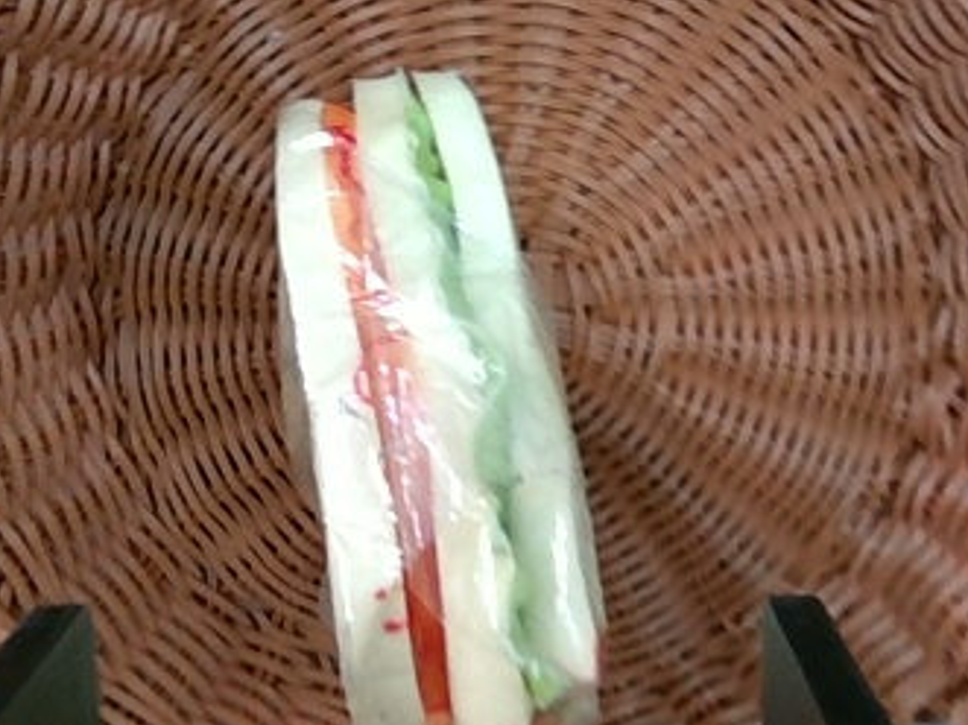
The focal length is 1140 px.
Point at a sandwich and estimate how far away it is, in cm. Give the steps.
Position in the image: (443, 439)
Edges: (307, 434), (561, 392)
Span in pixels = √((561 − 307)² + (434 − 392)²) = 257 px
True span ≈ 5.0 cm
Depth = focal length × true span ÷ span in pixels = 1140 × 5.0 ÷ 257 = 22.2 cm
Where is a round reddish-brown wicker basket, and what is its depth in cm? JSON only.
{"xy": [799, 83], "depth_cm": 28.6}
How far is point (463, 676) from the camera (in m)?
0.190
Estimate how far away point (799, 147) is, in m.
0.287
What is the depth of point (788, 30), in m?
0.288
